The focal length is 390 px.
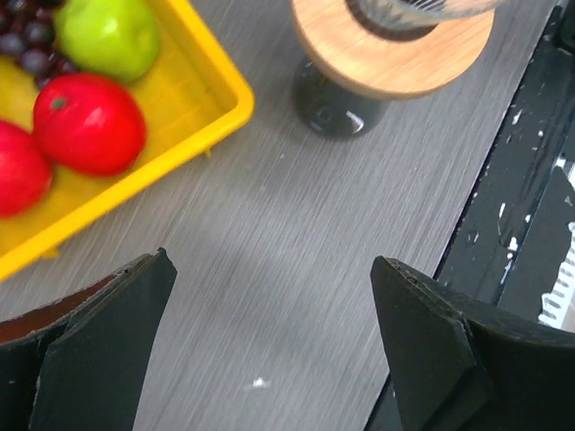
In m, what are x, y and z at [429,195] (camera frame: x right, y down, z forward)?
(0.131, -0.018, 0.360)

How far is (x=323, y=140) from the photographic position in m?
0.353

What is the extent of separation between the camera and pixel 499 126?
1.234 feet

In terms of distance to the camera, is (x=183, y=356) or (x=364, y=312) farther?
(x=364, y=312)

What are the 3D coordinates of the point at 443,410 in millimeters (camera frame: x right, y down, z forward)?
(37, 46, 90)

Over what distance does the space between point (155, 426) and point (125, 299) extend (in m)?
0.260

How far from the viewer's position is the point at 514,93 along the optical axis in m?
0.387

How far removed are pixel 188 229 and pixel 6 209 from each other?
0.436 ft

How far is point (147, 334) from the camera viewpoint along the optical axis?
12.9 centimetres

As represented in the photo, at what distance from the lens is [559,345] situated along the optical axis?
0.203 ft

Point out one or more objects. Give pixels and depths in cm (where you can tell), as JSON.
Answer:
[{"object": "dark glass cup", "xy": [332, 112]}, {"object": "yellow tray", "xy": [221, 95], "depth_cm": 32.1}]

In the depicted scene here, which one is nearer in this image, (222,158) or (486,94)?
(222,158)

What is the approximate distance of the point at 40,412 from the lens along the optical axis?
0.068 metres

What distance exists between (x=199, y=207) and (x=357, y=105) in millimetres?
169

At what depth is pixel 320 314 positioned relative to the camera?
0.337 metres

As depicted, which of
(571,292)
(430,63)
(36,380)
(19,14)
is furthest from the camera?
(571,292)

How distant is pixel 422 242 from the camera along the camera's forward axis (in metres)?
0.355

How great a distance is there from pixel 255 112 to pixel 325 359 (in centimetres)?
22.7
